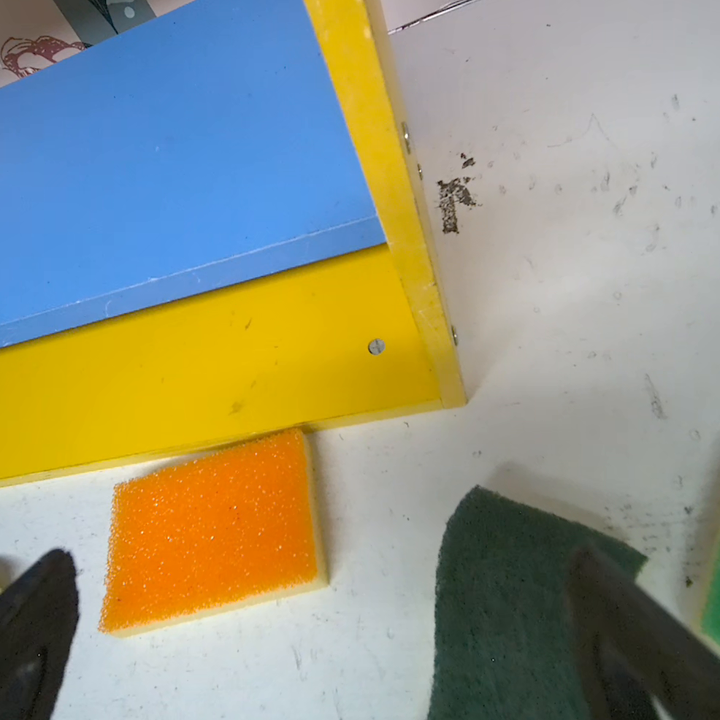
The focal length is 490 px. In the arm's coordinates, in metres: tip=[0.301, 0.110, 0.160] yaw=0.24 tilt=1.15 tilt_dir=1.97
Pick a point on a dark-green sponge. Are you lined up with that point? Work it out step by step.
Dark-green sponge: at (496, 603)
Where the gripper would land if lowered straight down: (431, 641)
Error right in the picture ~ 0.026 m
Error up in the picture ~ 0.011 m
Picture right, in the arm's axes = (cos(yaw), sin(yaw)) = (cos(0.24), sin(0.24)) = (0.971, 0.238)
Picture up, in the arm's axes = (-sin(yaw), cos(yaw)) = (-0.238, 0.971)
Move = error right * picture right + error up * picture up = 0.026 * (0.971, 0.238) + 0.011 * (-0.238, 0.971) = (0.023, 0.017) m
New position = tip + move = (0.301, 0.110) + (0.023, 0.017) = (0.324, 0.127) m
Distance to move = sqrt(0.023**2 + 0.017**2) = 0.029 m
Lined up (within 0.02 m)? 0.029 >= 0.02, so no
